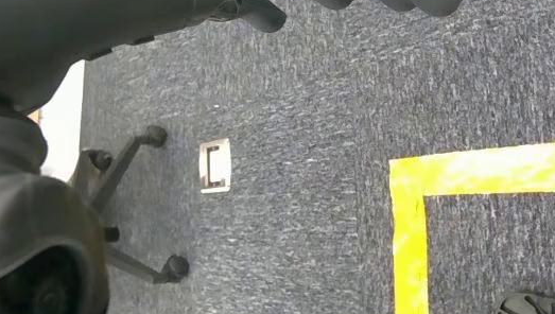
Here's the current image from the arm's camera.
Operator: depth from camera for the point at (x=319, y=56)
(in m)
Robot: 0.892 m
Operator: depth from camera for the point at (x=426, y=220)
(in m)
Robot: 0.714 m
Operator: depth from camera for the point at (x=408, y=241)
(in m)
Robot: 0.738 m
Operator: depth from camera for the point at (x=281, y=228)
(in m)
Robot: 0.949 m
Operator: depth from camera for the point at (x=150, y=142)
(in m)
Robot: 1.284 m
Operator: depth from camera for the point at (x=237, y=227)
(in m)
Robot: 1.043 m
